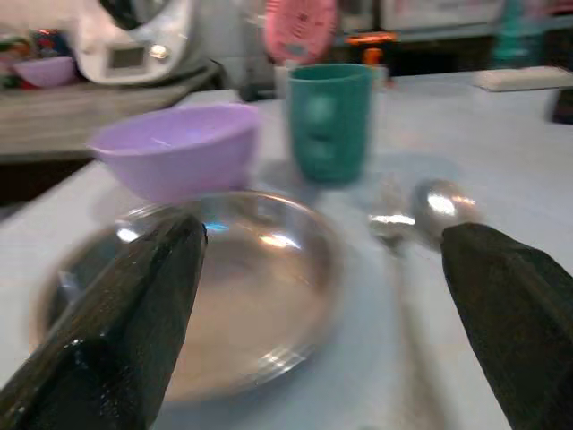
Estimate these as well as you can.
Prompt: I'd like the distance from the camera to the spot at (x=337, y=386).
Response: 16.5 cm

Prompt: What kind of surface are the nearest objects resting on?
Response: A white tabletop

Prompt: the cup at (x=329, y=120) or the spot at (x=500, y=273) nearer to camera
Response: the spot at (x=500, y=273)

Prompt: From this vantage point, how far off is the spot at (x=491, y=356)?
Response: 7.7 cm

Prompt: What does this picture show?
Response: A blurry close view of a table with a shiny metal dish, a purple bowl, a green mug and spoons, seen between two dark gripper fingers, with more items in the background.

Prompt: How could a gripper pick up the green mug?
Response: Grasp it gently by its handle or sides

